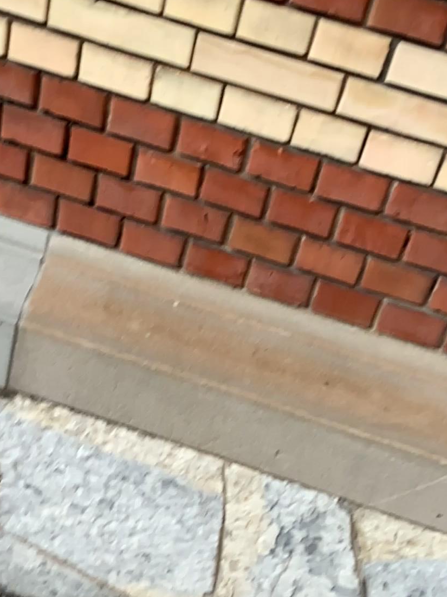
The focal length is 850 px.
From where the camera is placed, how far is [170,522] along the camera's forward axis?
5.70ft

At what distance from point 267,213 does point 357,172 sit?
171mm

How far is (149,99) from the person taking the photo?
4.78 ft

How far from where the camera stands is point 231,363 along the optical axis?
1575 millimetres

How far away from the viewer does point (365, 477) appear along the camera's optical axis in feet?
5.20

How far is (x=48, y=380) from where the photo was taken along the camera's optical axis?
1.63 m

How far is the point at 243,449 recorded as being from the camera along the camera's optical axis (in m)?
1.61

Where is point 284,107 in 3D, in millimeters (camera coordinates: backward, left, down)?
(-1418, -100, -315)

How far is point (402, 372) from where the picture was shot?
5.17 ft

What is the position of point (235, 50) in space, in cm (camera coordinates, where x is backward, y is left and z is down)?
(-139, -2, -40)

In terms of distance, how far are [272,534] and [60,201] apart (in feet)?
2.53

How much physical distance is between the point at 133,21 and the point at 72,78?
15 cm

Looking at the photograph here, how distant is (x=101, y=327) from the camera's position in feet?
5.21

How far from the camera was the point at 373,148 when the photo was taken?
1418mm

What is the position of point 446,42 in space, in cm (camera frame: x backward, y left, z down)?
(-132, -34, -39)
